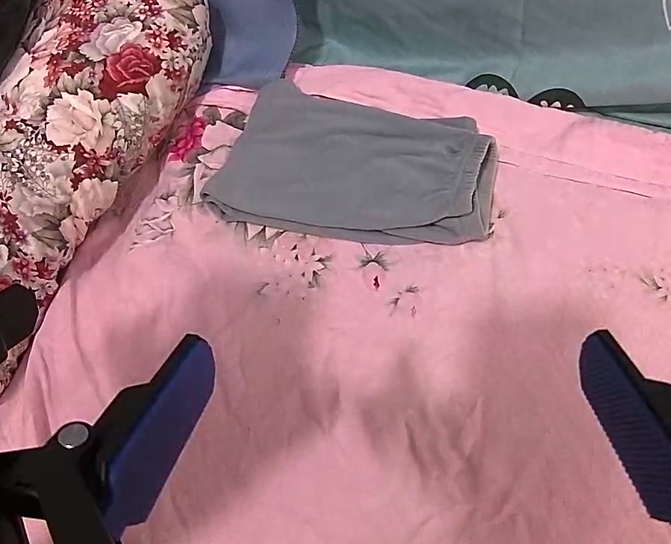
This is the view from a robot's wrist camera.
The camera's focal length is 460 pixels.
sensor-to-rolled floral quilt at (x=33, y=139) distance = 36.9 centimeters
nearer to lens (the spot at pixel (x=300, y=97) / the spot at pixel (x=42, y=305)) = the spot at pixel (x=42, y=305)
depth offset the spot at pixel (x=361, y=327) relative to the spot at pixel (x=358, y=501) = 7.8 centimeters
